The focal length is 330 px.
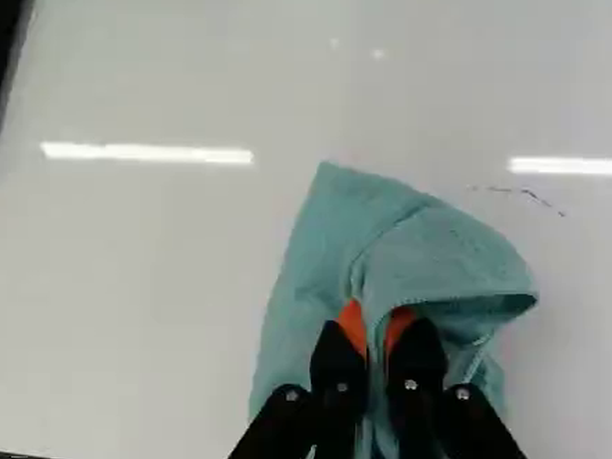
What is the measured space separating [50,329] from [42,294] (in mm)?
30

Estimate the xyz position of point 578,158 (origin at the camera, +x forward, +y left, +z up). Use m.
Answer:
(0.230, -0.215, 0.058)

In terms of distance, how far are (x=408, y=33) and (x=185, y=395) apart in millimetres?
340

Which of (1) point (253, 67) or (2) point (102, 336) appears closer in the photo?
(2) point (102, 336)

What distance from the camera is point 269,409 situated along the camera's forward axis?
11.8 centimetres

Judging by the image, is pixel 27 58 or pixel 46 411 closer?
pixel 46 411

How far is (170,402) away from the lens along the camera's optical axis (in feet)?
0.81

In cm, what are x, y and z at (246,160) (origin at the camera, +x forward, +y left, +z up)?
(30.1, 4.8, 5.8)

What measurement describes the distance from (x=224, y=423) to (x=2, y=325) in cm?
18.7

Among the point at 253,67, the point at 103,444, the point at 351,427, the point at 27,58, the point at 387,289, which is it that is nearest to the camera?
the point at 351,427

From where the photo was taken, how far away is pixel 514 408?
0.636ft

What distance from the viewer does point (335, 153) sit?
0.928ft

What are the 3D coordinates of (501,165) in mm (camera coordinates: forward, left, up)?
(245, -156, 52)

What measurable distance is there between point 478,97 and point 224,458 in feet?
1.10

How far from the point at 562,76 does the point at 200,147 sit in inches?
12.32

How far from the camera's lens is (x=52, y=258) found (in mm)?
305

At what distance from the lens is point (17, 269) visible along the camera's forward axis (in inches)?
12.14

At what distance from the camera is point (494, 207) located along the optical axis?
9.39 inches

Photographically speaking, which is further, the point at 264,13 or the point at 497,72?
the point at 264,13

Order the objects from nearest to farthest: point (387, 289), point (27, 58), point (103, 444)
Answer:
point (387, 289), point (103, 444), point (27, 58)

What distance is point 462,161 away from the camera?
0.25 metres

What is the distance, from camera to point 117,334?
0.886ft

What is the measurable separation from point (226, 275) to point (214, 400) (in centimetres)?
8.7
